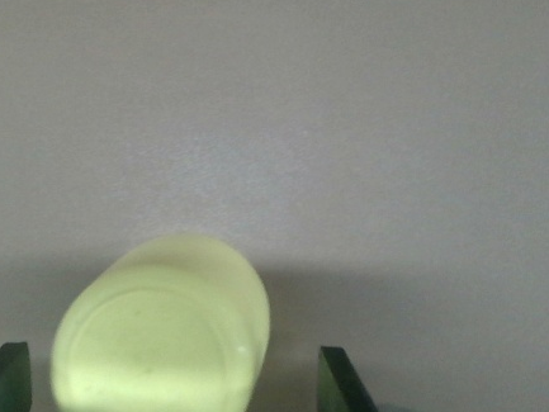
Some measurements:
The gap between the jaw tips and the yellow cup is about 4.0 cm.
